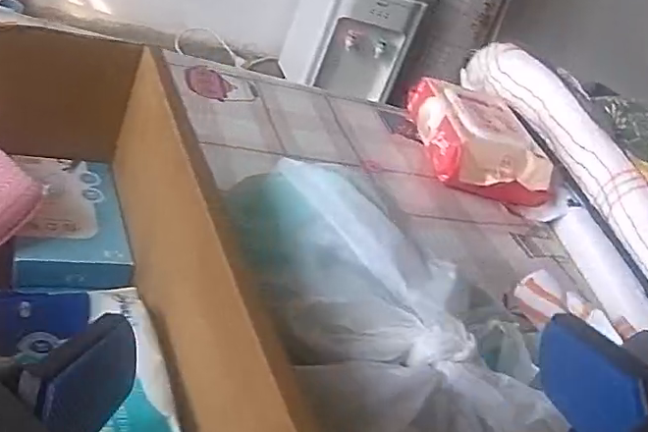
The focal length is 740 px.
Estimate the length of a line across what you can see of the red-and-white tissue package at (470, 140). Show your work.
Physical span ≈ 15.6 cm
Opposite edges: (413, 123), (552, 166)
Apparent span = √((552 - 413)² + (166 - 123)²) = 145 px
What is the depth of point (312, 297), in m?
0.35
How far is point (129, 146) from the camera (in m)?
0.46
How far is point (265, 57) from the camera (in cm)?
216.4
